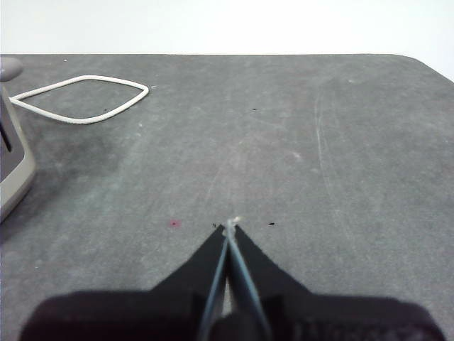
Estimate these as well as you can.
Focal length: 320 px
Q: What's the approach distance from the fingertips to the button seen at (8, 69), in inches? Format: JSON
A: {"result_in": 5.1}
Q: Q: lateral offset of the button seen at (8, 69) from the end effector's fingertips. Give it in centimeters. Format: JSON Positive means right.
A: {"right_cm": -16.3}
